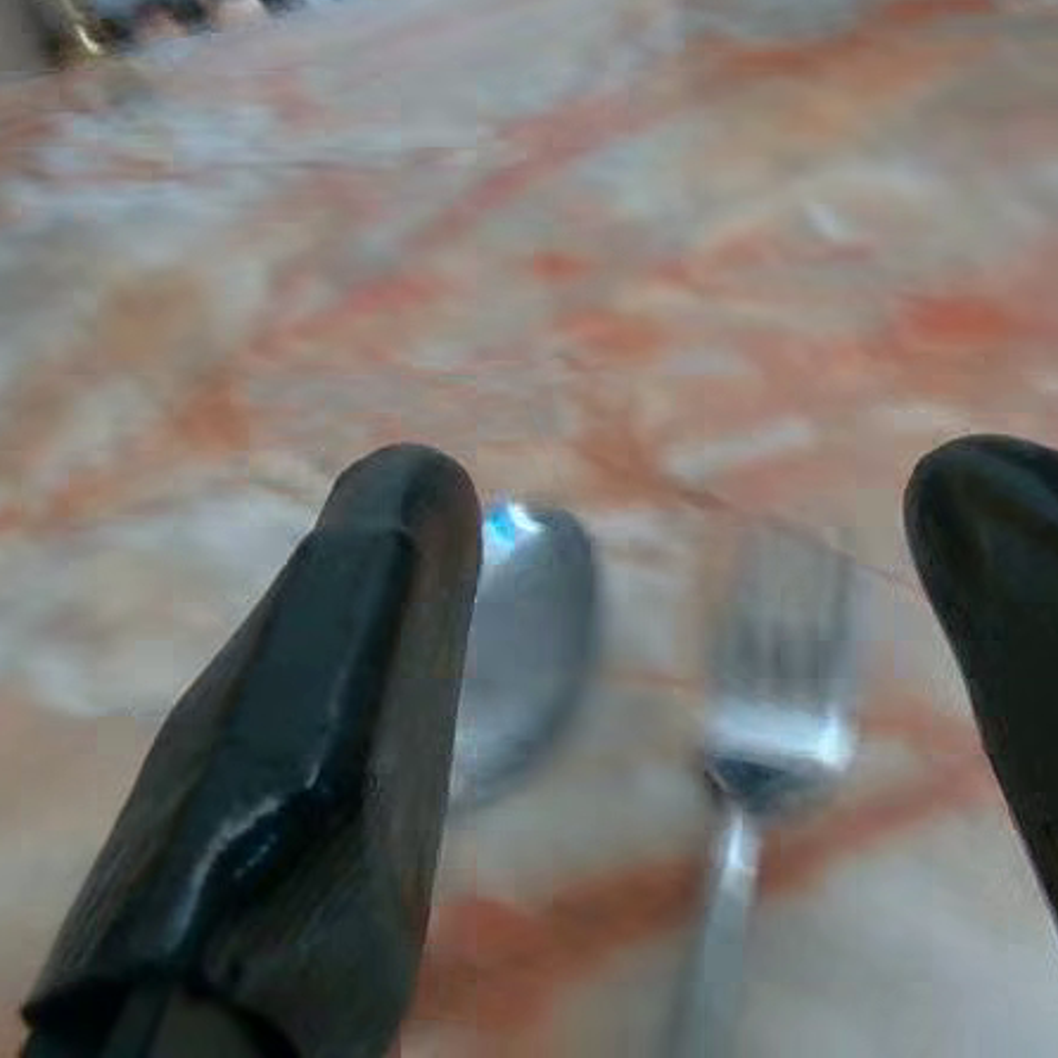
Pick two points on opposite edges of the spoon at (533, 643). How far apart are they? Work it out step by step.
Real span ≈ 5.2 cm
Opposite edges: (515, 782), (551, 509)
Apparent span = √((551 − 515)² + (782 − 509)²) = 275 px
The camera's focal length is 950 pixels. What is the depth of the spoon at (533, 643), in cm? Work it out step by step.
Depth = focal length × real span ÷ apparent span = 950 × 5.2 ÷ 275 = 18.0 cm
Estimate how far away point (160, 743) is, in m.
0.06
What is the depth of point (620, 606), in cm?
19.8
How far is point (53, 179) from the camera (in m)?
0.51
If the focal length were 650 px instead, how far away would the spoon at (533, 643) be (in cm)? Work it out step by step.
Depth = focal length × real span ÷ apparent span = 650 × 5.2 ÷ 275 = 12.3 cm
